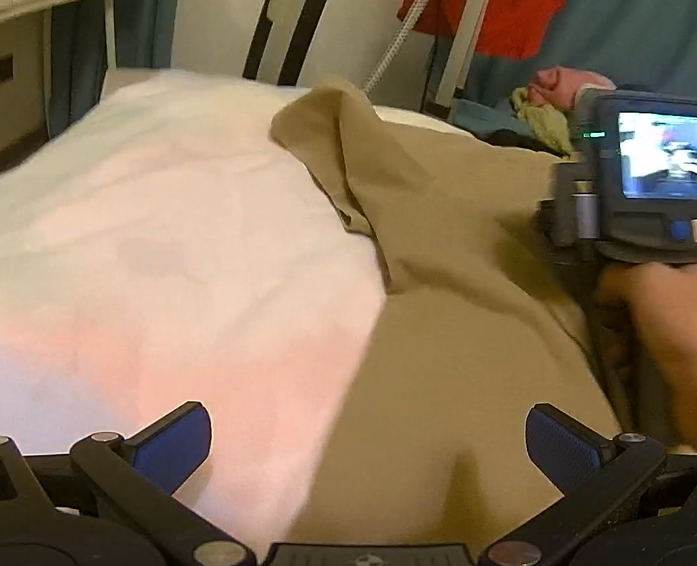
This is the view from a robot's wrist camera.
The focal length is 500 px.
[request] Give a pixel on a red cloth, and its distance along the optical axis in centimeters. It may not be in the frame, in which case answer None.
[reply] 521,17, 100 centimeters
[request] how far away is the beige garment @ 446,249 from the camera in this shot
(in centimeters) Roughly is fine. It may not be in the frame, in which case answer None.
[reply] 32
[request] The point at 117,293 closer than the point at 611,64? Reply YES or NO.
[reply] YES
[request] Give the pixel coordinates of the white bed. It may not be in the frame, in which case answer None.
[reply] 115,249
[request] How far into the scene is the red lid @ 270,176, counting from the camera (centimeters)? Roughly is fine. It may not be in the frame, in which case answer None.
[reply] None
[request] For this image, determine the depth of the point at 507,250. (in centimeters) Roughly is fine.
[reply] 33
